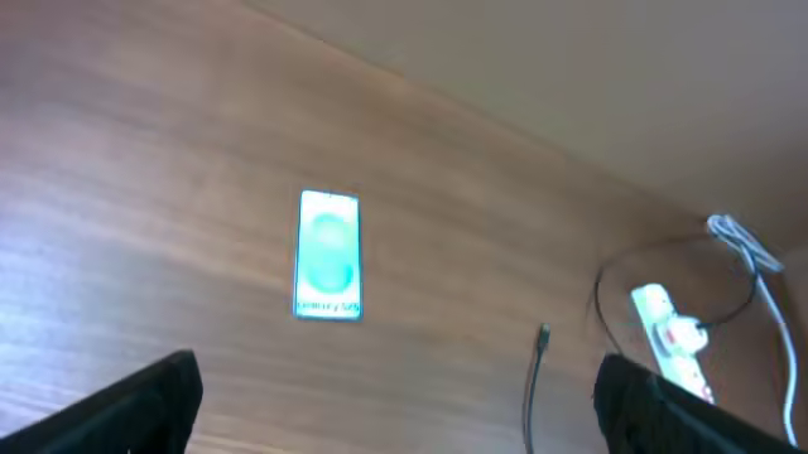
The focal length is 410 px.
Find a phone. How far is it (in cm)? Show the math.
Pixel: (326, 300)
Edges: (296, 256), (360, 256)
Size in pixels = 360 − 296 = 64 px
True size ≈ 7.0 cm
Depth = focal length × true size / size in pixels = 410 × 7.0 / 64 = 44.8 cm
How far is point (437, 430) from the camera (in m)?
0.409
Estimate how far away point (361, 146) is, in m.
0.538
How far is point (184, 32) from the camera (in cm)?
50.3
